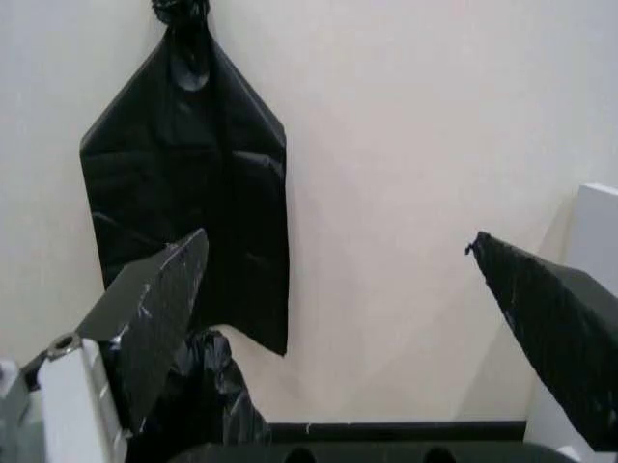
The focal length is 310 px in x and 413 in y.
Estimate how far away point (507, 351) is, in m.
0.553
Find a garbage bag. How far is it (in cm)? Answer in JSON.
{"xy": [183, 154], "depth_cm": 46.3}
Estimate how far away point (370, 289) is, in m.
0.527
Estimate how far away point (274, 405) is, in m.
0.578
